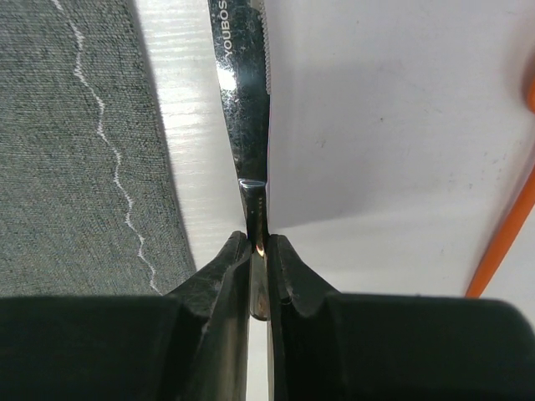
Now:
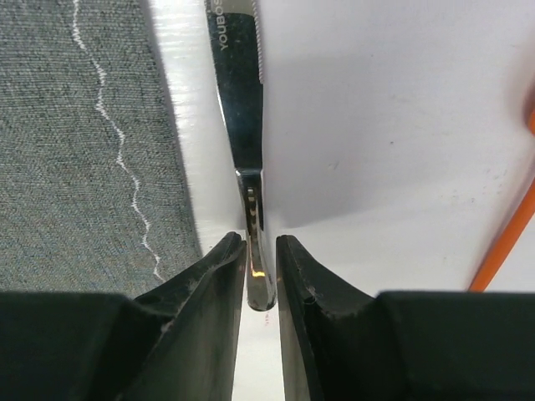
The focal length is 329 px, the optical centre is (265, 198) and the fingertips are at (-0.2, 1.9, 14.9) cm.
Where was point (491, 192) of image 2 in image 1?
[491, 178]
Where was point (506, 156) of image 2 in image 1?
[505, 138]
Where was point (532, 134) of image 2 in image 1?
[532, 114]
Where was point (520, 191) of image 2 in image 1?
[521, 177]
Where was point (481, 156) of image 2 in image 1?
[478, 137]
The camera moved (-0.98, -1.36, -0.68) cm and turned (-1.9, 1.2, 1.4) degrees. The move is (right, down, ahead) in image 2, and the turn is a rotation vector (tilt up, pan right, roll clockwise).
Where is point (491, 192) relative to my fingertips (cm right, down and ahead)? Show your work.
In image 1: (491, 178)
Lens distortion: small
Corrected for the turn = (491, 178) rotated by (1.9, -1.2, -1.4) degrees = (481, 162)
Disparity in y = 162 − 192 = -30 px
Pixels from centre = 162 − 198 = -36 px
Depth = (focal length × move down − pixels from centre × move ahead) / disparity = (329 × (-1.36) − (-36) × (-0.68)) / (-30) = (-447.44 − 24.48) / (-30) = -471.92 / (-30) = 15.7 cm
Right of the camera ≈ 11.0 cm
Down from the camera ≈ -0.3 cm
From the fingertips = (right, down, depth) − fingertips = (11.0, -0.3, 15.7) − (-0.2, 1.9, 14.9) = (11.2, -2.2, 0.8) cm
Between the fingers? no
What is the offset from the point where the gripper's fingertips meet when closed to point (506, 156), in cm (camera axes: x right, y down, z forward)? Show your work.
In image 1: (505, 138)
Lens distortion: small
Corrected for the turn = (505, 138) rotated by (1.9, -1.2, -1.4) degrees = (495, 122)
Disparity in y = 122 − 156 = -34 px
Pixels from centre = 122 − 198 = -76 px
Depth = (focal length × move down − pixels from centre × move ahead) / disparity = (329 × (-1.36) − (-76) × (-0.68)) / (-34) = (-447.44 − 51.68) / (-34) = -499.12 / (-34) = 14.7 cm
Right of the camera = (x − centre x) × depth / focal length = (506 − 265) × 14.7 / 329 = 10.8 cm
Down from the camera = (y − centre y) × depth / focal length = (156 − 198) × 14.7 / 329 = -1.9 cm
From the fingertips = (right, down, depth) − fingertips = (10.8, -1.9, 14.7) − (-0.2, 1.9, 14.9) = (11.0, -3.8, -0.2) cm
Between the fingers? no
